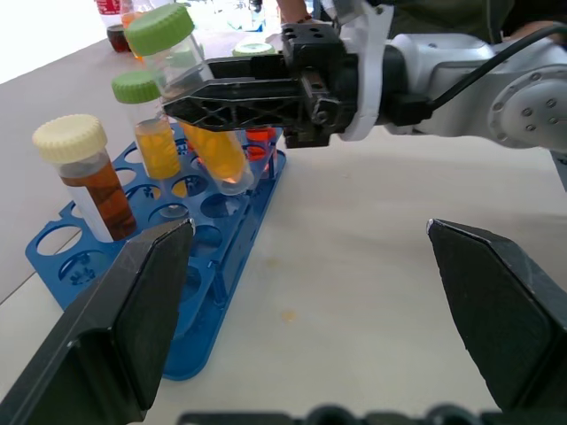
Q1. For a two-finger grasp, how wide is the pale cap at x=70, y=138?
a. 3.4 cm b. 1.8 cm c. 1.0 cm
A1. a

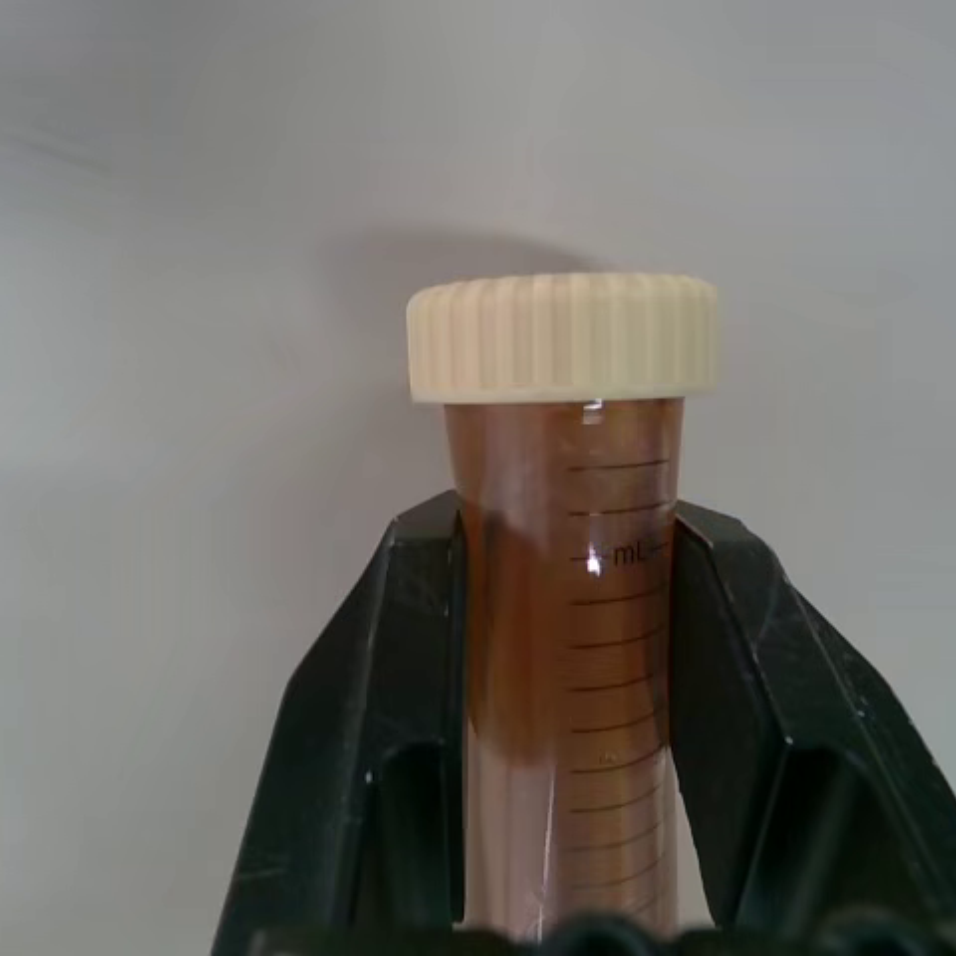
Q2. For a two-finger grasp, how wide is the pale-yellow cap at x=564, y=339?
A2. 1.3 cm

